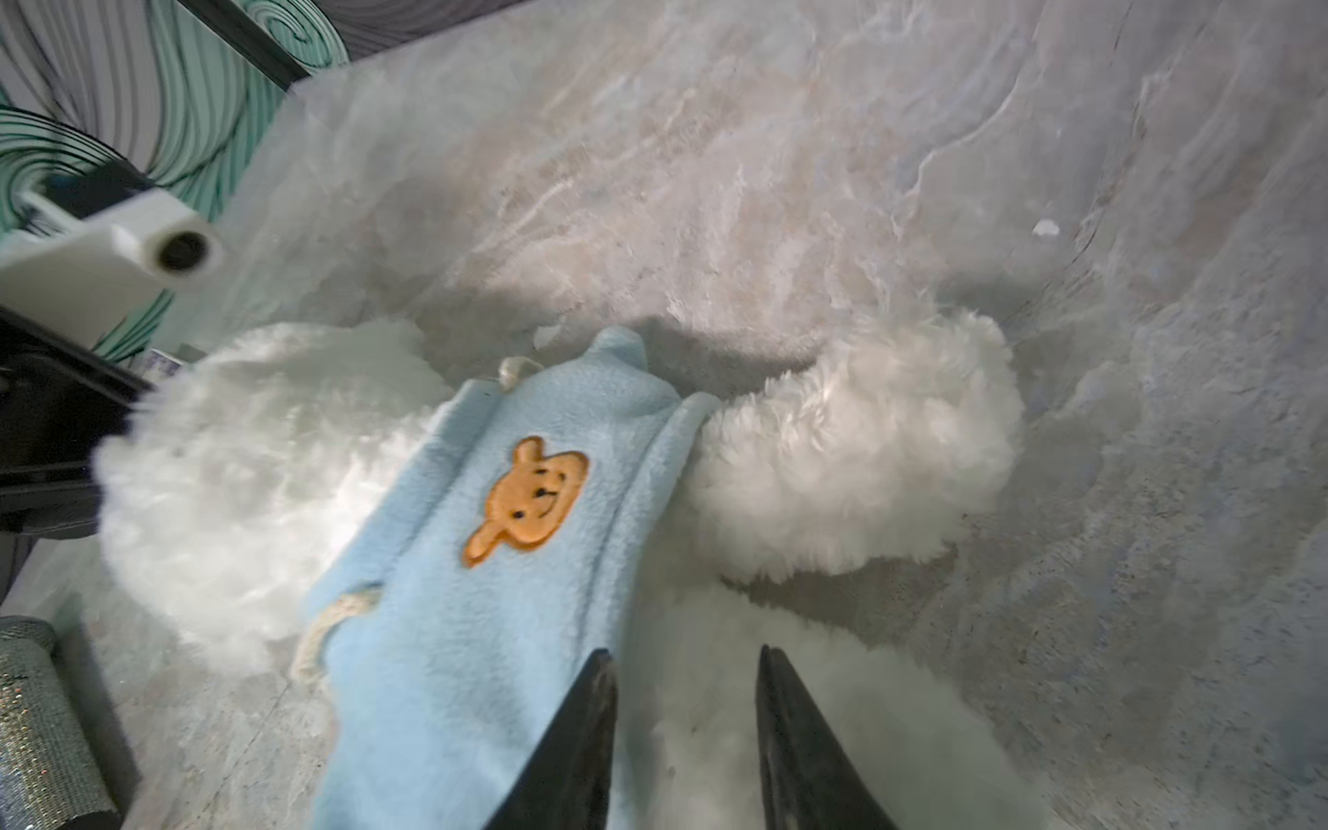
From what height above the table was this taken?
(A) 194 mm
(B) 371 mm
(A)
